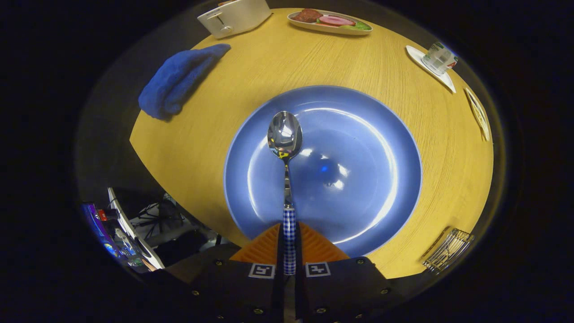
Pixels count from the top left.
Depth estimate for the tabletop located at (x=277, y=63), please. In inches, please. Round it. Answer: 7 in
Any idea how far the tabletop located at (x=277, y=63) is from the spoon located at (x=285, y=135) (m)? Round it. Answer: 0.15 m
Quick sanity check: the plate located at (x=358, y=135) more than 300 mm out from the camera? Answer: no
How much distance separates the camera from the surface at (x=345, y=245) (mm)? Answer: 140 mm
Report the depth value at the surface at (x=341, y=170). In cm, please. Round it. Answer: 15 cm
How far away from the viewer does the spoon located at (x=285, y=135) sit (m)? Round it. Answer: 0.14 m
